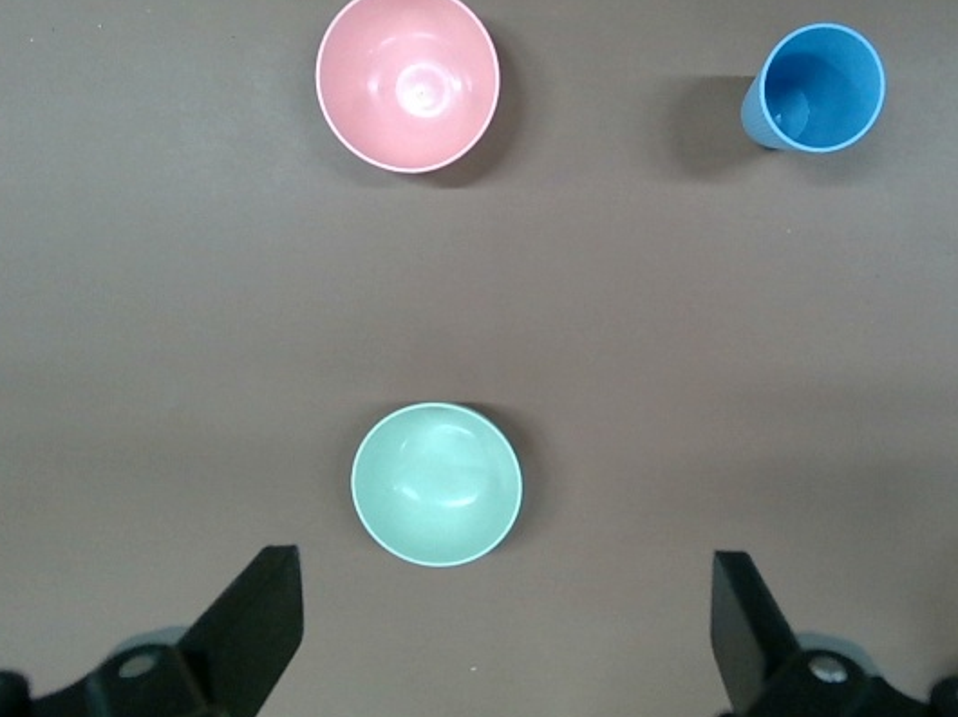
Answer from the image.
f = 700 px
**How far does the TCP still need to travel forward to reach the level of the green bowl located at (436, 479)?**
42.0cm

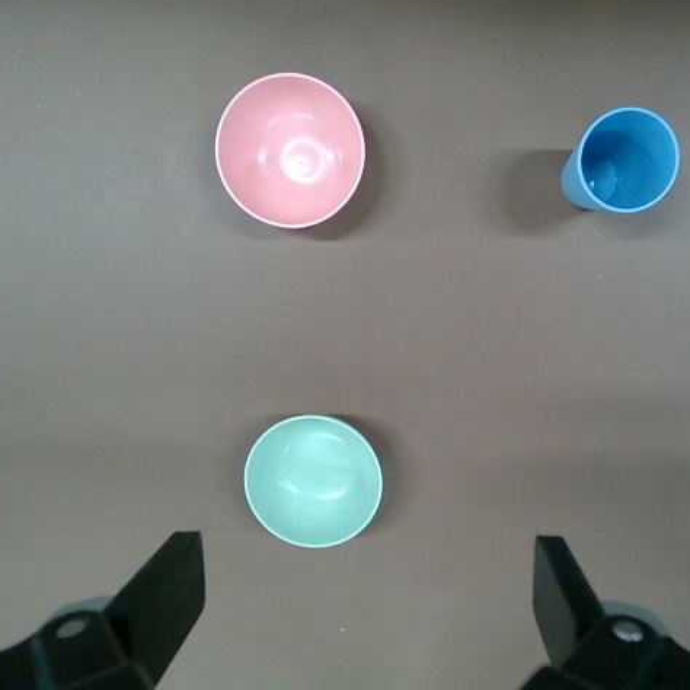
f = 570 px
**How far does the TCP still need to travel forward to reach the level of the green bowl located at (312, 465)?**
41.8cm

